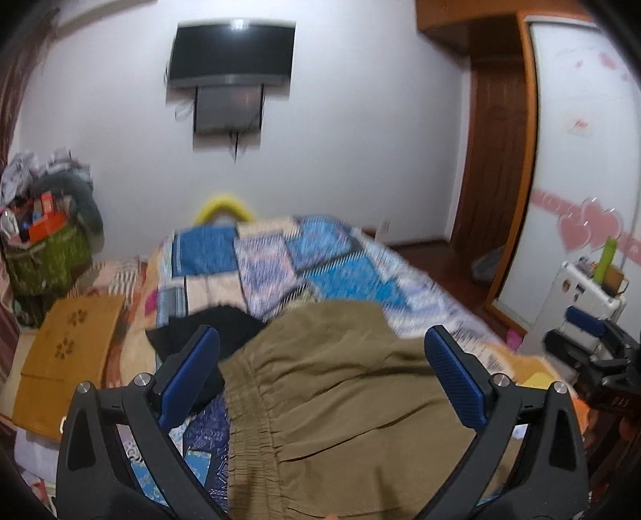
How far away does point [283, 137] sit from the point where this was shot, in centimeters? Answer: It's 139.9 centimeters away.
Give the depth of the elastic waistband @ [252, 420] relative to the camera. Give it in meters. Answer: Close to 0.242 meters.
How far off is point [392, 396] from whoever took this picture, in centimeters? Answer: The depth is 27.9 centimeters.
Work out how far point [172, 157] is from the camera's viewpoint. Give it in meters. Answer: 1.171 meters.
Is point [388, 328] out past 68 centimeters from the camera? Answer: no
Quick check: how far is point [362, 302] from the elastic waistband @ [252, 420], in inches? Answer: I'd say 13.4 inches.
